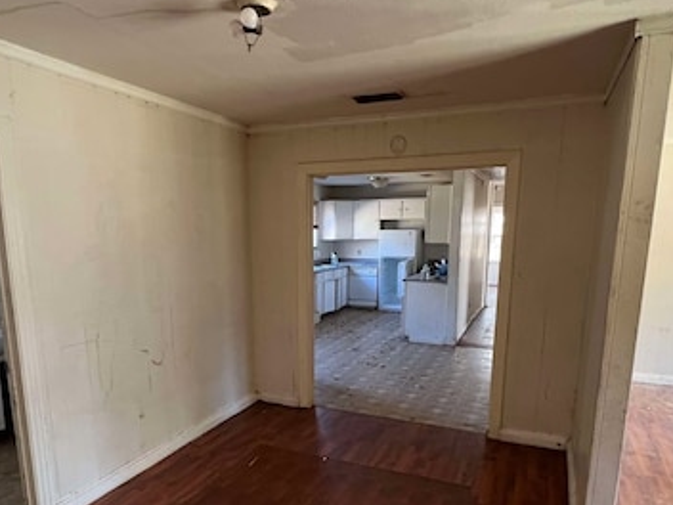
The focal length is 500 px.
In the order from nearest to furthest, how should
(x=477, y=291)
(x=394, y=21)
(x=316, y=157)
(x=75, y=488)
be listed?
1. (x=394, y=21)
2. (x=75, y=488)
3. (x=316, y=157)
4. (x=477, y=291)

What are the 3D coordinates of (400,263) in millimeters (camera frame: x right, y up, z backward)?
(1072, -248, -8721)

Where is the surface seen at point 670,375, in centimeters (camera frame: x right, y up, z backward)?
(325, -124, -495)

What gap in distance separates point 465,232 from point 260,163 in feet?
11.0

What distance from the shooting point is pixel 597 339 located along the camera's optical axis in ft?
8.11

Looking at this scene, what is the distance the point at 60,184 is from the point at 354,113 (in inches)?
78.5

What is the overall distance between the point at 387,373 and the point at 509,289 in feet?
6.70

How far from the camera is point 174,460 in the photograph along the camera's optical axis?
122 inches

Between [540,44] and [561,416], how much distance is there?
7.68 ft

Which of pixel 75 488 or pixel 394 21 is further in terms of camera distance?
pixel 75 488

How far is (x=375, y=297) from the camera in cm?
897

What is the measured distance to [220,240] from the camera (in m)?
3.79

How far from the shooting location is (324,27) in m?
2.15

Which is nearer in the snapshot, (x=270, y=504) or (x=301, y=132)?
(x=270, y=504)

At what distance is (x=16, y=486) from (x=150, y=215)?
180cm

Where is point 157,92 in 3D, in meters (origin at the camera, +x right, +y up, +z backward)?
(-1.07, 0.92, -3.11)

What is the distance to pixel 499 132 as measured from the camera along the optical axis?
348 cm

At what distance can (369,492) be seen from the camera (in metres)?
2.77

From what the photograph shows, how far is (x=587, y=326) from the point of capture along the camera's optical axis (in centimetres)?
299

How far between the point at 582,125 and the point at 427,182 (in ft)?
16.3

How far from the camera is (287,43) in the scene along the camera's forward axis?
91.0 inches

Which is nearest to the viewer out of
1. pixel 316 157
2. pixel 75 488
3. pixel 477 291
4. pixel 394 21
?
pixel 394 21

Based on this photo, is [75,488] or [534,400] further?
[534,400]
